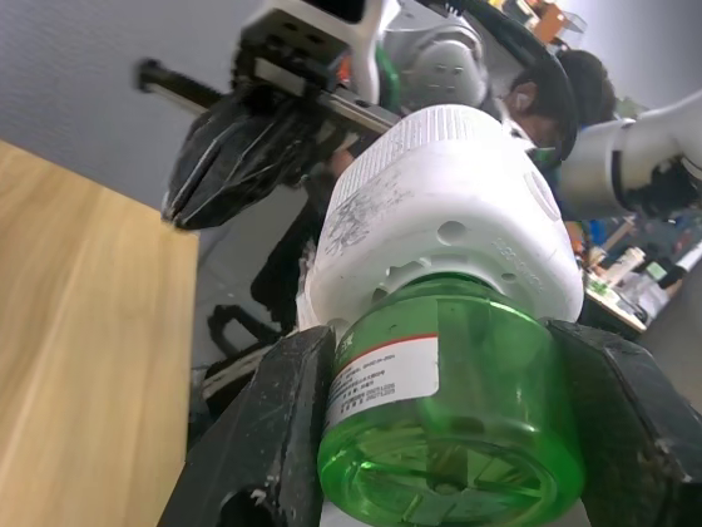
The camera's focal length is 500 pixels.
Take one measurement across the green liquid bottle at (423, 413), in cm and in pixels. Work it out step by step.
True span ≈ 3.9 cm
Endpoints: (323, 434), (564, 386)
Span in pixels = √((564 - 323)² + (434 - 386)²) = 246 px
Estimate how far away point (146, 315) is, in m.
0.414
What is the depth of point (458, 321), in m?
0.078
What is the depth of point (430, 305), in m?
0.081
